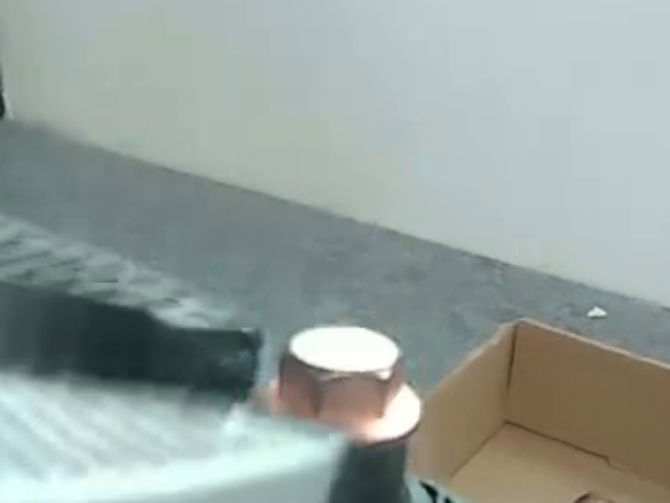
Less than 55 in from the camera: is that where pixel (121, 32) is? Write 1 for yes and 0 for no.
1
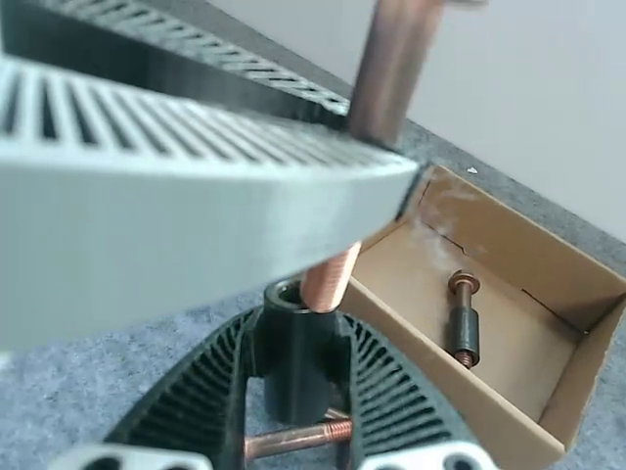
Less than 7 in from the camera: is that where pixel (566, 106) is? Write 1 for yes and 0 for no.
0
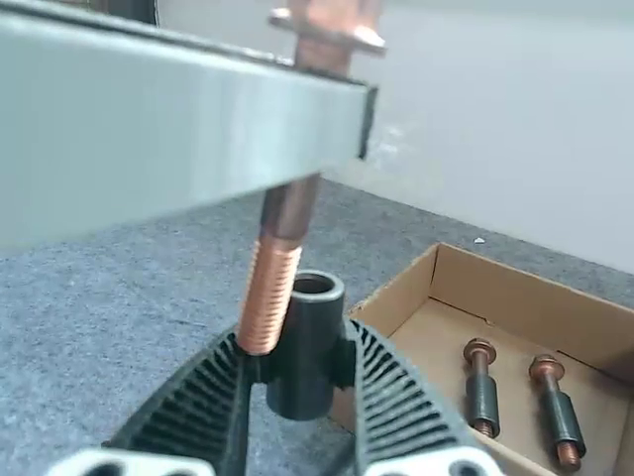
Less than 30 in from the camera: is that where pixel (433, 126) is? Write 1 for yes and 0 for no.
1
